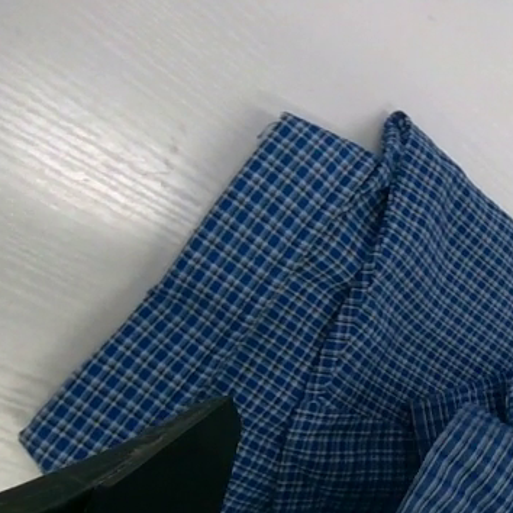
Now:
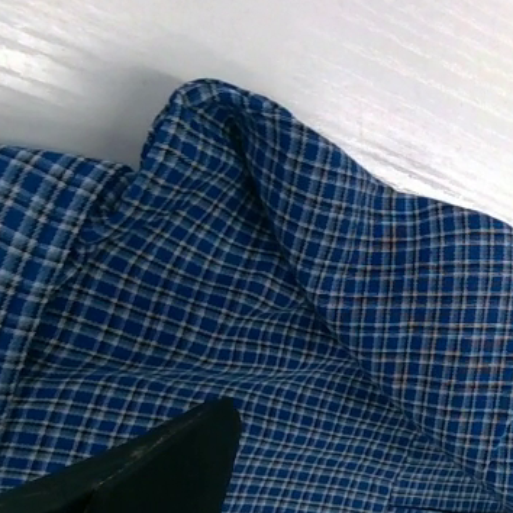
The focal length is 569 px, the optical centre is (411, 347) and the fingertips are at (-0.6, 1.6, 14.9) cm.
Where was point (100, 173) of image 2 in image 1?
[367, 167]
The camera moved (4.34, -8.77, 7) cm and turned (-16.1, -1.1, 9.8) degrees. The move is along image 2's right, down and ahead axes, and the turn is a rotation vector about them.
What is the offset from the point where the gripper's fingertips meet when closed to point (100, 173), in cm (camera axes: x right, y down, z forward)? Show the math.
Match in image 1: (367, 167)
Lens distortion: small
Without the rotation = (367, 167) rotated by (16.1, 1.1, -9.8) degrees = (323, -19)
Parallax in x = 323 − 100 = 223 px
Pixels from centre = 323 − 411 = -88 px
Depth = (focal length × move right − pixels from centre × move ahead) ÷ parallax = (569 × 4.34 − (-88) × 7) ÷ 223 = (2469.46 − (-616)) ÷ 223 = 3085.46 ÷ 223 = 13.8 cm
Right of the camera = (x − centre x) × depth ÷ focal length = (100 − 411) × 13.8 ÷ 569 = -7.5 cm
Down from the camera = (y − centre y) × depth ÷ focal length = (173 − 347) × 13.8 ÷ 569 = -4.2 cm
From the fingertips = (right, down, depth) − fingertips = (-7.5, -4.2, 13.8) − (-0.6, 1.6, 14.9) = (-6.9, -5.8, -1.1) cm
If I closed now, would that point be between the fingertips? no
